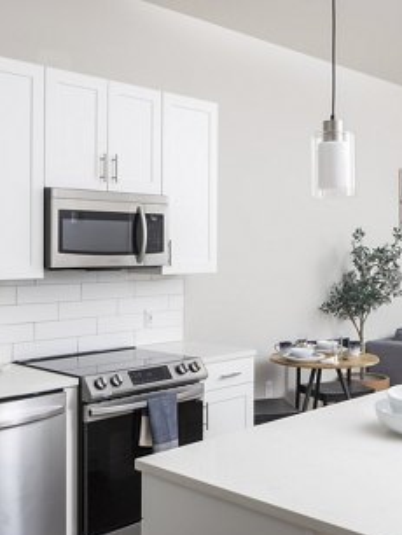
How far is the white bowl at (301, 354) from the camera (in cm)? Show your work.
Opposite edges: (283, 354), (318, 354)
Actual span ≈ 22.5 cm
Span in pixels = 318 - 283 = 35 px
Focal length ≈ 770 px
Depth = focal length * actual span / span in pixels = 770 * 22.5 / 35 = 495.0 cm
